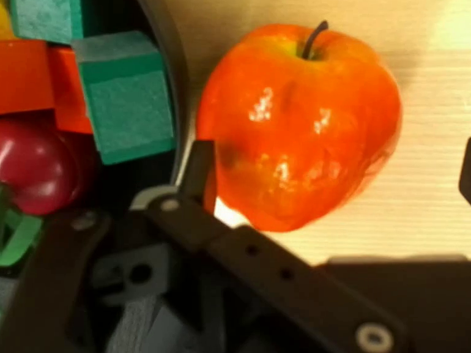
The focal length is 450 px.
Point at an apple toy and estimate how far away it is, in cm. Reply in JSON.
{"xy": [300, 123], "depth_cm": 16.7}
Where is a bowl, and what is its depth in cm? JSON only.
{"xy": [166, 32], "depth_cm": 18.7}
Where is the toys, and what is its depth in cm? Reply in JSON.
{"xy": [0, 79], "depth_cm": 20.3}
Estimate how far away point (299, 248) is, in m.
0.294
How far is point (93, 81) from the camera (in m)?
0.179
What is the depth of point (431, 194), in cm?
26.7
